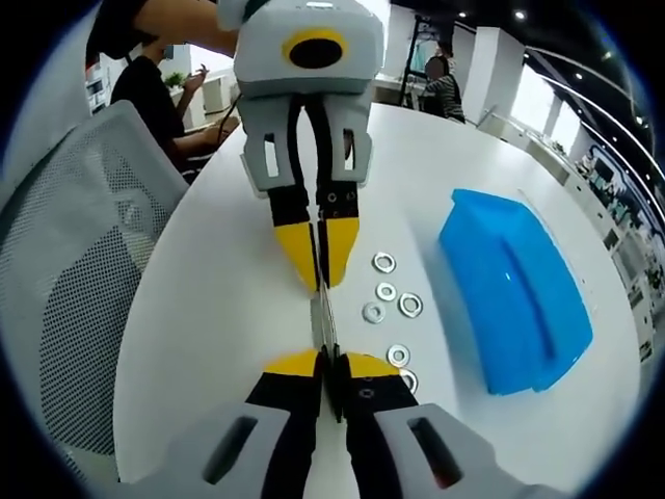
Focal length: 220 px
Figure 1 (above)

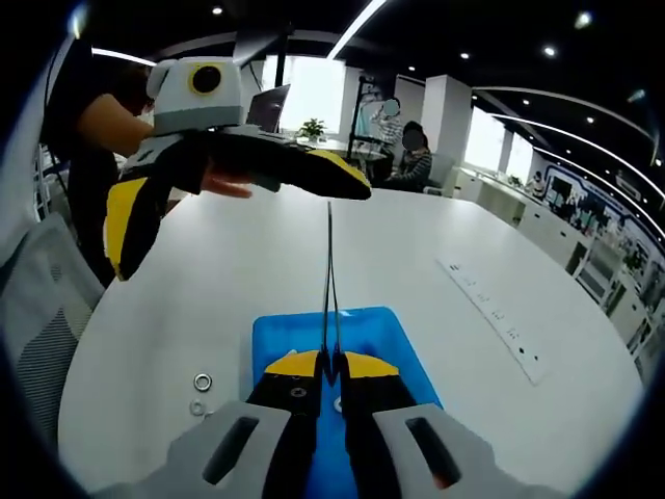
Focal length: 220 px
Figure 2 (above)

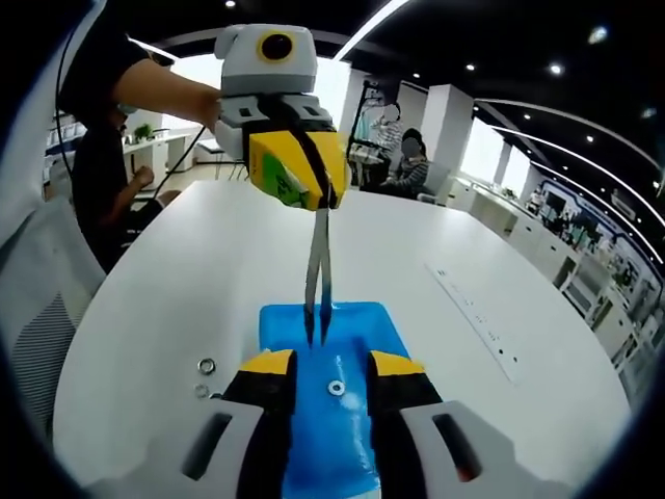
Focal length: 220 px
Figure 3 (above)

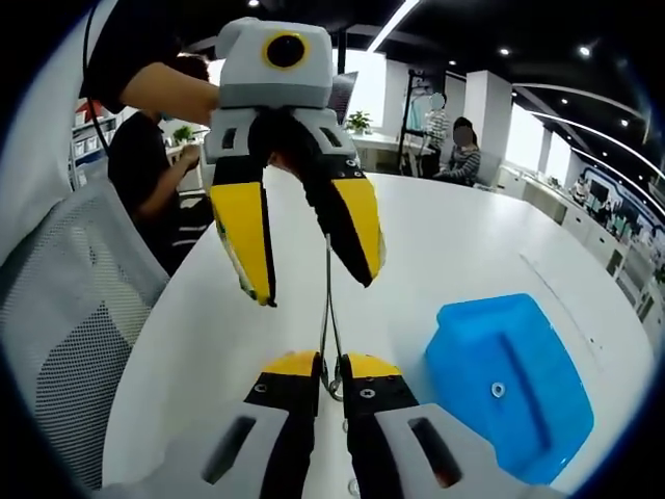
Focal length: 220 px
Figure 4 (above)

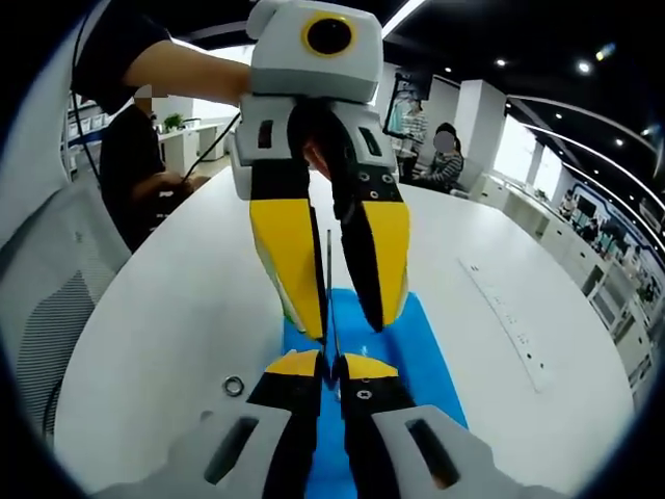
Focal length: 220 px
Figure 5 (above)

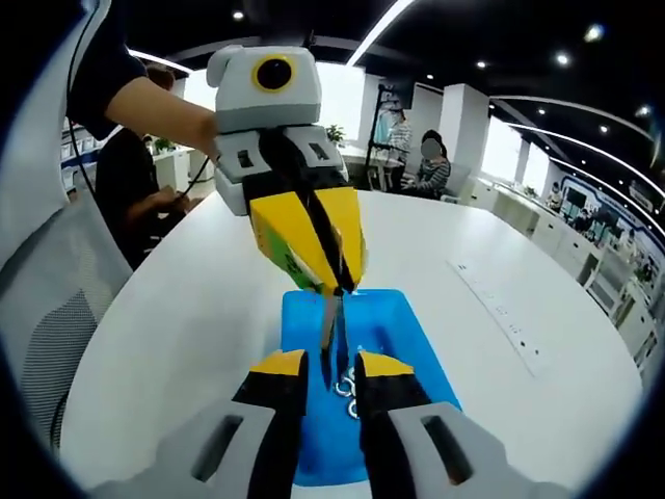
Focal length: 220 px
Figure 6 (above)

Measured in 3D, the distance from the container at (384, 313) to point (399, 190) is 2.102 metres.
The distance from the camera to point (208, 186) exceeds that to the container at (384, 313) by 2.998 metres.
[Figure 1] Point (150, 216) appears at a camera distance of 0.182 metres.
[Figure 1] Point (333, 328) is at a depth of 0.131 metres.
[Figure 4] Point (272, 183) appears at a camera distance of 0.529 metres.
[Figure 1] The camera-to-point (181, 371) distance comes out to 0.101 metres.
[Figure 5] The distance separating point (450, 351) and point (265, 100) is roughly 0.283 metres.
